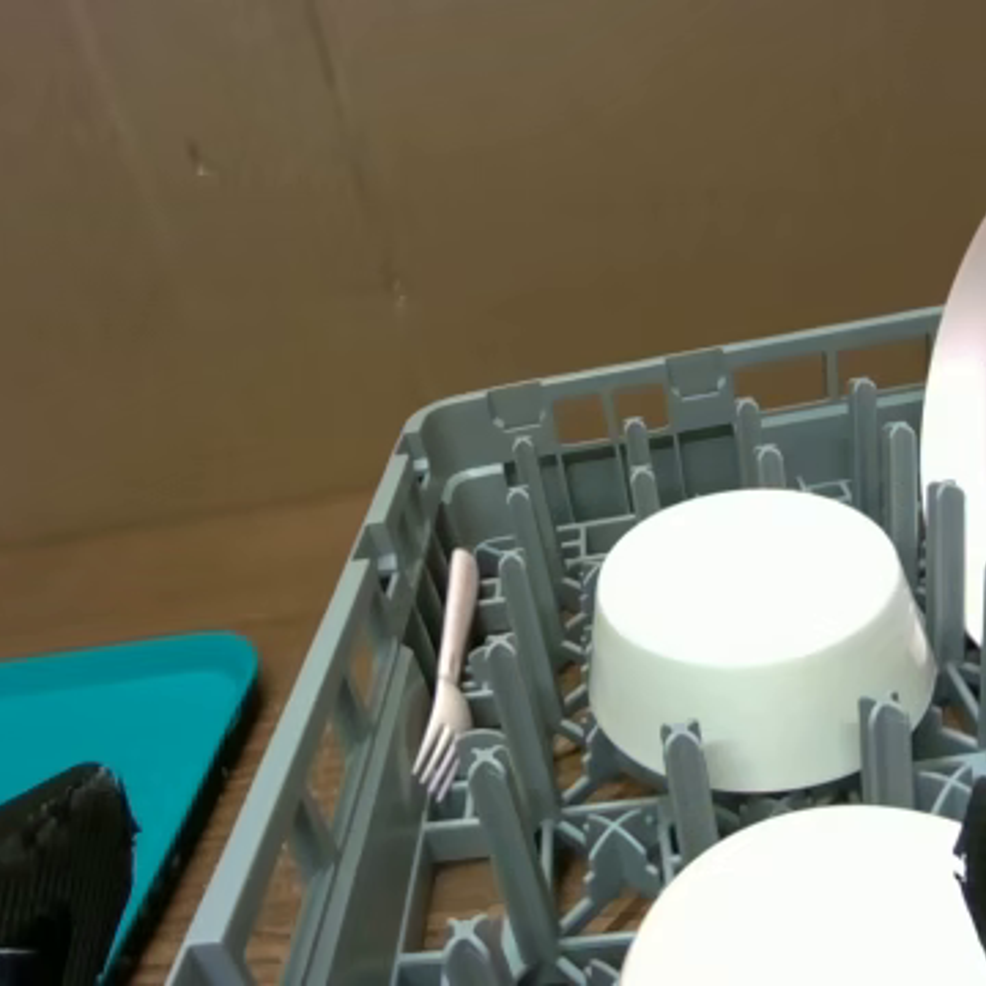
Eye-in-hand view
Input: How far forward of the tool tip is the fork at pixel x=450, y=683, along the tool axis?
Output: 23.6 centimetres
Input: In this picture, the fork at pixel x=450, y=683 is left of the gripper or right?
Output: Left
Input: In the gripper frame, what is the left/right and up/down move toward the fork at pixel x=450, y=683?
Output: Left by 4.2 centimetres and down by 15.9 centimetres
